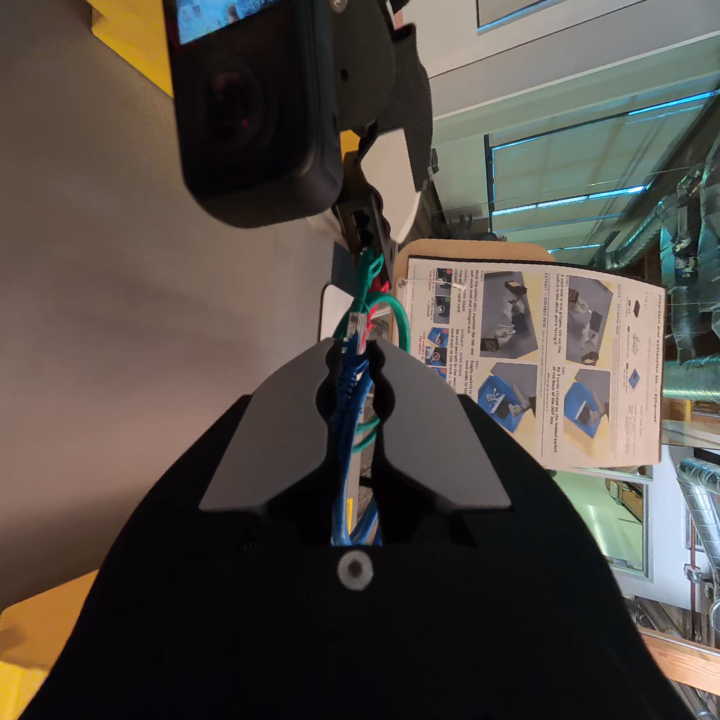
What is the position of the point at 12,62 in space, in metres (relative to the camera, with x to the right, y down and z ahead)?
(-0.211, -0.180, 0.183)

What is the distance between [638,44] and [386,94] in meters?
3.587

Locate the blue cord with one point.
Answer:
[350,383]

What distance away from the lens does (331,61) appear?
0.085 meters

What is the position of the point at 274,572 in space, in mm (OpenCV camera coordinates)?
(-14, 35, 50)

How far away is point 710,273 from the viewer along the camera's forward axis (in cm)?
275.5

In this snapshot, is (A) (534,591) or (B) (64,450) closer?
(A) (534,591)

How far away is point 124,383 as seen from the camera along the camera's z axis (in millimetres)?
244

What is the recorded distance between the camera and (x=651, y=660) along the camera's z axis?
0.145 feet

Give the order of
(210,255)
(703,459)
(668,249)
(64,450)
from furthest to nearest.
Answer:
(668,249) → (703,459) → (210,255) → (64,450)

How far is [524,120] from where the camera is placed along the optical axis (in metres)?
2.799

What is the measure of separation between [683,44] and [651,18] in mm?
306

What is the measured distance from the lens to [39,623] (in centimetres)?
17.0

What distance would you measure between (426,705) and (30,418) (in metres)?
0.273

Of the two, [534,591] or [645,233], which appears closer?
[534,591]

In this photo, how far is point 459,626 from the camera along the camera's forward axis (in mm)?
44

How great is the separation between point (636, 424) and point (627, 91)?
354.9cm

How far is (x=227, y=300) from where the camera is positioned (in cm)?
33.2
